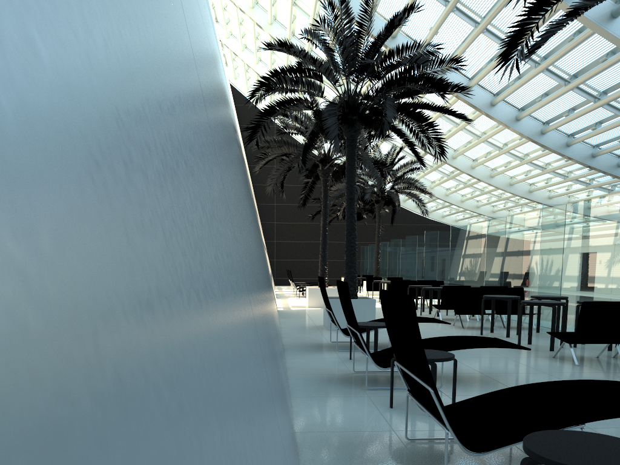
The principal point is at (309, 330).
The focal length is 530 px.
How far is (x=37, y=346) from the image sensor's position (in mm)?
236

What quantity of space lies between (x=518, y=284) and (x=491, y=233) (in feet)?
5.31

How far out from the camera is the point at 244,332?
4.70 feet

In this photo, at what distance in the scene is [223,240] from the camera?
1.38 metres

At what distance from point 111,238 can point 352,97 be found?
11726mm

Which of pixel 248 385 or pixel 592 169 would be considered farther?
pixel 592 169

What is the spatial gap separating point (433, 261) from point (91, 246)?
19.9 meters

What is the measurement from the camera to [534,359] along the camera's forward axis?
7.62m

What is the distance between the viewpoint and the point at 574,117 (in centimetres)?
1538

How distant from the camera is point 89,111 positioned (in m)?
0.40

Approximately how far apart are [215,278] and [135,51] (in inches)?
16.5

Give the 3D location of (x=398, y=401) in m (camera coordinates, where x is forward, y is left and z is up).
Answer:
(5.20, -0.87, -0.69)

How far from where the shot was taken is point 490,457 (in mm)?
3675

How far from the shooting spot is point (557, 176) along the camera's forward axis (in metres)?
20.6

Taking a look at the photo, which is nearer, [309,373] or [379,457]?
[379,457]

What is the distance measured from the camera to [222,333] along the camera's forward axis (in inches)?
36.5

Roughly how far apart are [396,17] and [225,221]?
1072 cm

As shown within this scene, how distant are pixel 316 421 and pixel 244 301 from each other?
9.69 feet

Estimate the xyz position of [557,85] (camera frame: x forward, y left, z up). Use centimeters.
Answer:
(1494, -702, 694)

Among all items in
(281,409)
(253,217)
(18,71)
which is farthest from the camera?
(253,217)

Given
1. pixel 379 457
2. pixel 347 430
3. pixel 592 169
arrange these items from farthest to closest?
pixel 592 169 > pixel 347 430 > pixel 379 457

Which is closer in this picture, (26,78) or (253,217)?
(26,78)

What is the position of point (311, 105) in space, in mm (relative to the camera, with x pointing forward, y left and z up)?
(10740, -31, 4592)
